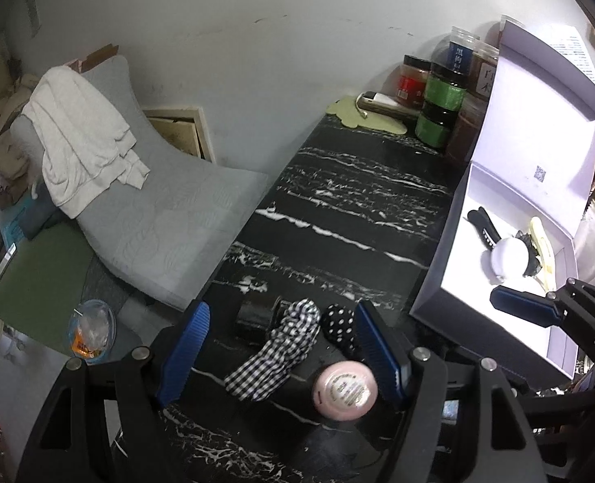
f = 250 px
### which one closer to camera, the point at (395,426) or the point at (384,74)?
The point at (395,426).

### Which is closer: the point at (166,156), the point at (303,217)?
The point at (303,217).

### depth from camera for the point at (323,418)
16.4 cm.

### How far into the scene is the point at (455,135), counting from the camera?
33.2 cm.

### Can you tell how far the point at (357,201) is from the camera?
30.5 cm.

### Estimate, in the real 3D scene, the distance from the point at (384,74) to the point at (395,426).
59.9 cm.

### Could you work out the distance between the point at (323,418) and the point at (166,156)?
84.1 cm.

